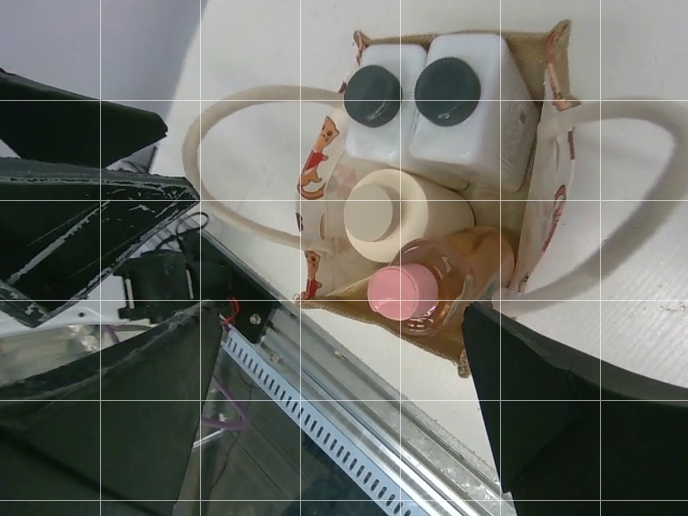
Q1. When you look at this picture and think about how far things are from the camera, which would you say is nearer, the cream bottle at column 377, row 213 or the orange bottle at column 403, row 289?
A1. orange bottle

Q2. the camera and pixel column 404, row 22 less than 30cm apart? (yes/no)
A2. no

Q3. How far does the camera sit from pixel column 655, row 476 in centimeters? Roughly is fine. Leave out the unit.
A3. 6

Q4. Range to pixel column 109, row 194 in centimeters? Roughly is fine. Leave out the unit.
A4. 17

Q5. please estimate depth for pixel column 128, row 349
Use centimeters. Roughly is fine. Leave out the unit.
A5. 10

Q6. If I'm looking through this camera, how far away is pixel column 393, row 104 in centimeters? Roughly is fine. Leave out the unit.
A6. 25

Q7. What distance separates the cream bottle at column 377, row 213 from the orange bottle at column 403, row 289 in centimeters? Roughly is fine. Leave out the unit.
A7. 8

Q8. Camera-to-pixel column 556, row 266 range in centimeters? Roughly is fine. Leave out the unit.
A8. 36

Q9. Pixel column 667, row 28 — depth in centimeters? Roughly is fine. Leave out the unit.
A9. 32

